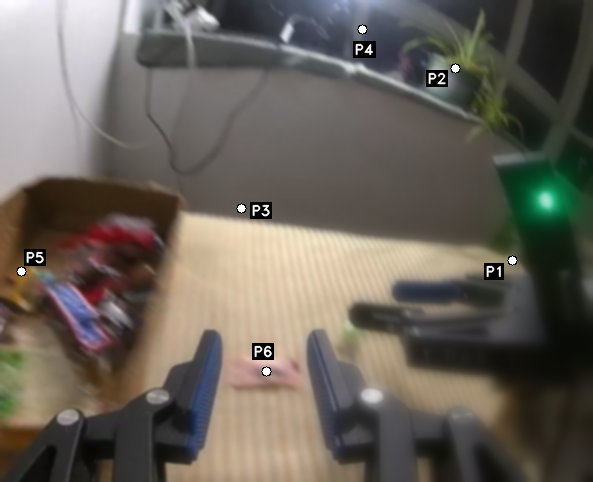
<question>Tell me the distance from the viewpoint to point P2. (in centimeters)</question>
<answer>Around 60.6 cm.</answer>
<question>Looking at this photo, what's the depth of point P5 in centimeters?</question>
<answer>Somewhere near 18.9 cm.</answer>
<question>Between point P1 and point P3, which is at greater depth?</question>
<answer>Point P3 is the more distant one.</answer>
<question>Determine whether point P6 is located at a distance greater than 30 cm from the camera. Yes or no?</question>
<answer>no</answer>
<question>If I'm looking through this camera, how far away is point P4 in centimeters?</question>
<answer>111.7 cm from the camera.</answer>
